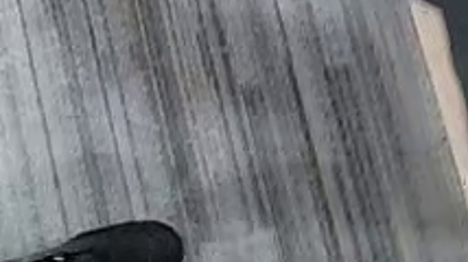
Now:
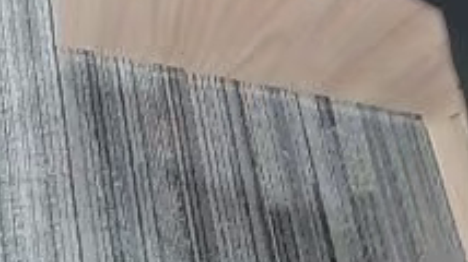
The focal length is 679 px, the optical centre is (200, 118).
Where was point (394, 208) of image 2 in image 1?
[371, 78]
